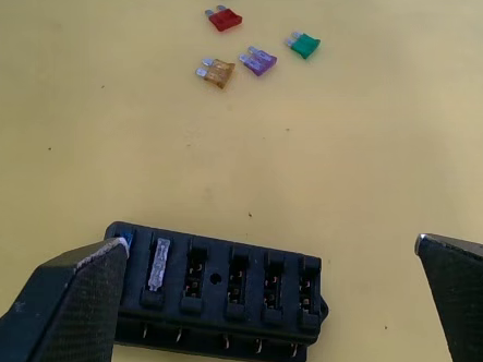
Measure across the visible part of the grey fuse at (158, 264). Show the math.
Real size: about 2.1 cm
Endpoints: (153, 290), (164, 239)
Apparent size = sqrt((164 - 153)^2 + (290 - 239)^2) = 52 px
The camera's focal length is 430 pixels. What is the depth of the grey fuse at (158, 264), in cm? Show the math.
Depth = focal length * real size / apparent size = 430 * 2.1 / 52 = 17.4 cm
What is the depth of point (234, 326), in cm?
16.5
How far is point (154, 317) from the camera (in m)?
0.160
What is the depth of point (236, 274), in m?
0.179
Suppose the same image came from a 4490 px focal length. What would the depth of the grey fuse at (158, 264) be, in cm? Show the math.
Depth = focal length * real size / apparent size = 4490 * 2.1 / 52 = 181.3 cm
